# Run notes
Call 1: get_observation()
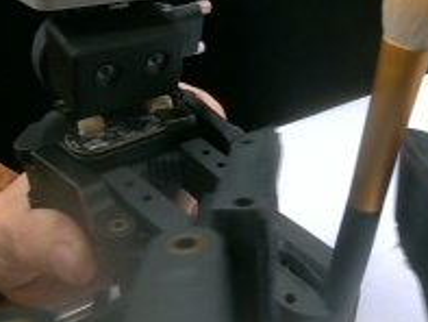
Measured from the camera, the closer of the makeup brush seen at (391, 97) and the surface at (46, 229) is the makeup brush seen at (391, 97).
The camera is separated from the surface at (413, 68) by 7.6 centimeters.
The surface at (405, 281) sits 29.7 centimeters from the camera.
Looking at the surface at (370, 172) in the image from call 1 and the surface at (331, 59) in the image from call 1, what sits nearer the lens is the surface at (370, 172) in the image from call 1.
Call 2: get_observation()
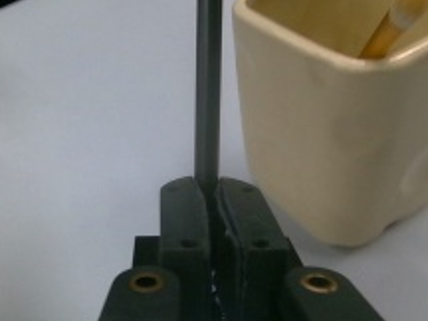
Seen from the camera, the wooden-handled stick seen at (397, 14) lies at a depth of 12.5 centimeters.
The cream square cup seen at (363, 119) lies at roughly 15.5 centimeters from the camera.
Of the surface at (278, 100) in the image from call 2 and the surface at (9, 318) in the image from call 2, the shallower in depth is the surface at (278, 100) in the image from call 2.
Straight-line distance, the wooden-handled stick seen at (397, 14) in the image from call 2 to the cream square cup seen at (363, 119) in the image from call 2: 4.0 centimeters.
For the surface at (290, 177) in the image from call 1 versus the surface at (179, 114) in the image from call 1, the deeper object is the surface at (290, 177) in the image from call 1.
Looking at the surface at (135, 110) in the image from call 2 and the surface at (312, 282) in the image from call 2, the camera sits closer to the surface at (312, 282) in the image from call 2.
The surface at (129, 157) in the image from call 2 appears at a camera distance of 28.9 centimeters.
